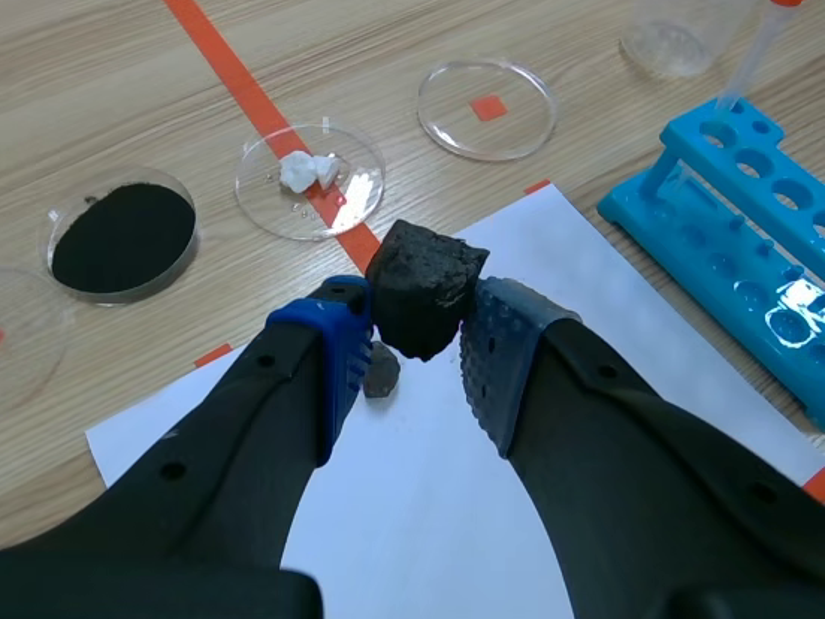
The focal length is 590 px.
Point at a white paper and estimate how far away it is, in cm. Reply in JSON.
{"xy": [417, 534], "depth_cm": 25.9}
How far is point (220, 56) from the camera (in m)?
0.412
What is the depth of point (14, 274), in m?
0.321
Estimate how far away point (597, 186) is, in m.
0.358
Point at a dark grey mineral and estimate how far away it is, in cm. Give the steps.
Location: (425, 272)
Edges: (398, 348), (438, 235)
Apparent size = sqrt((438 - 398)^2 + (348 - 235)^2) = 120 px
True size ≈ 3.0 cm
Depth = focal length * true size / apparent size = 590 * 3.0 / 120 = 14.8 cm
